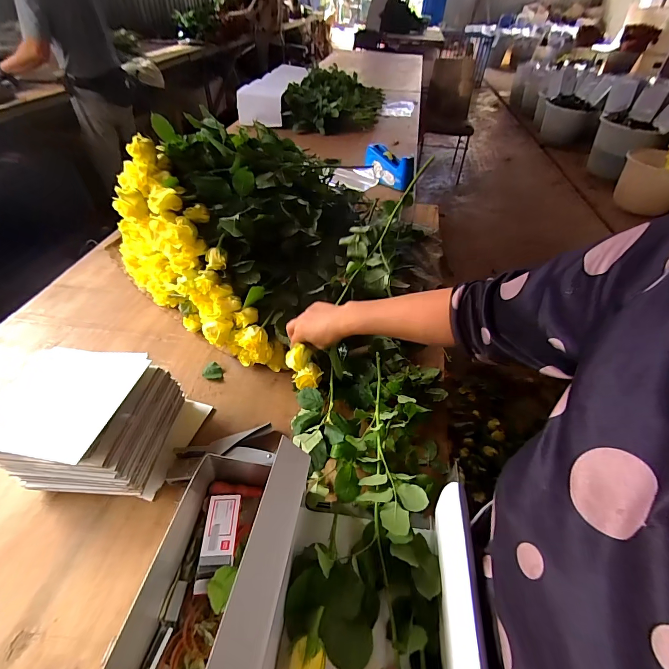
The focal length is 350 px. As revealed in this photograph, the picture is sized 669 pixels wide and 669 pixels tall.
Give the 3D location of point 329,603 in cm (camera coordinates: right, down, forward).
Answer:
(-0.6, 28.2, 36.8)

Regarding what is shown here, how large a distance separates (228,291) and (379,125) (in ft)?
5.049

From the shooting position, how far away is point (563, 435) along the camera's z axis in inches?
8.94

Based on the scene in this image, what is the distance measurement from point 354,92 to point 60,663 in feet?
7.402

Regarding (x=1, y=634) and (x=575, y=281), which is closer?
(x=575, y=281)

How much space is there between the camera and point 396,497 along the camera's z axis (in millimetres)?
402

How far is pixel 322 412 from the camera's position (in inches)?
22.10

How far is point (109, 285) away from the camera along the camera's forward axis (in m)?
0.842

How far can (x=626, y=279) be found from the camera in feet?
0.759

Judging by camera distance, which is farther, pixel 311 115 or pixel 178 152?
pixel 311 115

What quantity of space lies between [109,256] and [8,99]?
181.2cm

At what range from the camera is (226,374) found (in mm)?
636

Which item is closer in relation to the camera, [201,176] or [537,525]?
[537,525]

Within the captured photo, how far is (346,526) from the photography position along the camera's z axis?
44.0cm

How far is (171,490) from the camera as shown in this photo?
1.566 feet

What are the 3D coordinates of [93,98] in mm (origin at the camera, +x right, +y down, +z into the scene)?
(-1402, -1372, 2040)

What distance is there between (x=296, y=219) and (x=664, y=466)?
2.122 feet

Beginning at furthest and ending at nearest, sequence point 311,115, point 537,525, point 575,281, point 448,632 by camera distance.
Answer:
point 311,115, point 448,632, point 575,281, point 537,525

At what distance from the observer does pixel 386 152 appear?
1195mm

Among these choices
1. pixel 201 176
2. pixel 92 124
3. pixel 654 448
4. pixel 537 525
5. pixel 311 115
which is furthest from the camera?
pixel 92 124

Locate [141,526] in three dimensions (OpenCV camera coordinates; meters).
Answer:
(-0.245, 0.244, 0.447)

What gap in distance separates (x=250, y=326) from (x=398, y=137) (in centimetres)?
139.1

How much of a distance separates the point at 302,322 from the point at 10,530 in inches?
18.15
